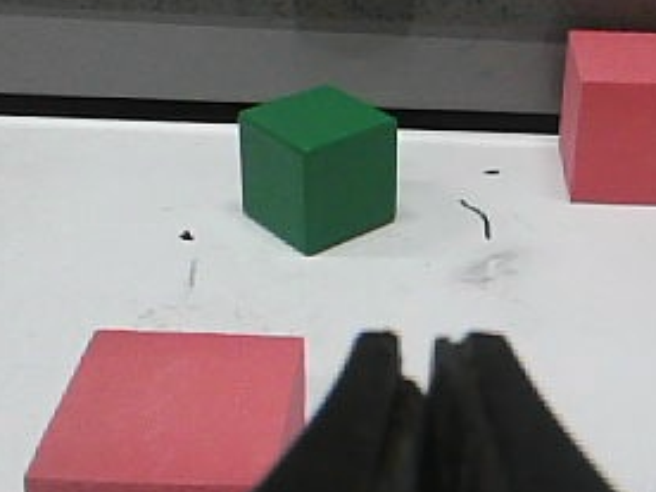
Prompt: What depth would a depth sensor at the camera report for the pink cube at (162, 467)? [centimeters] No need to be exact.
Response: 29 cm

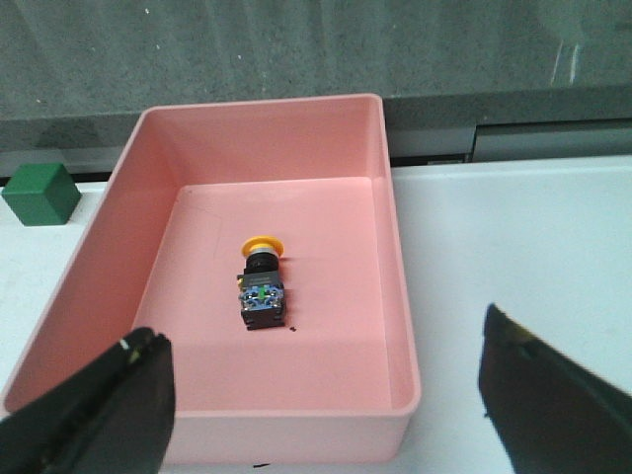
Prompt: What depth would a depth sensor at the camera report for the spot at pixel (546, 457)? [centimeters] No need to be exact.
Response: 9 cm

